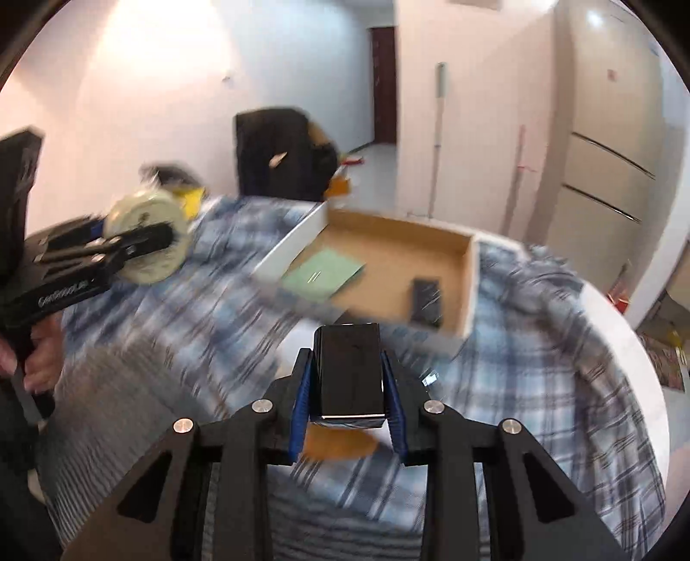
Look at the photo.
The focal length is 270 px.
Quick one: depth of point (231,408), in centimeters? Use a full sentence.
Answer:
Point (231,408) is at a depth of 20.2 centimeters.
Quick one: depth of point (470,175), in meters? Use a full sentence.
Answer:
Point (470,175) sits 1.394 meters from the camera.
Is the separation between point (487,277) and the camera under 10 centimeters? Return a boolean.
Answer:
false
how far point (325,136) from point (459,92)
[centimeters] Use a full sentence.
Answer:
The segment joining point (325,136) and point (459,92) has a length of 85.5 centimeters.
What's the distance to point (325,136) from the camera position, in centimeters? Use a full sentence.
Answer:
From the lens, point (325,136) is about 138.6 centimeters away.
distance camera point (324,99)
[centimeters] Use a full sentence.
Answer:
Relative to the camera, point (324,99) sits at a depth of 257.7 centimeters.
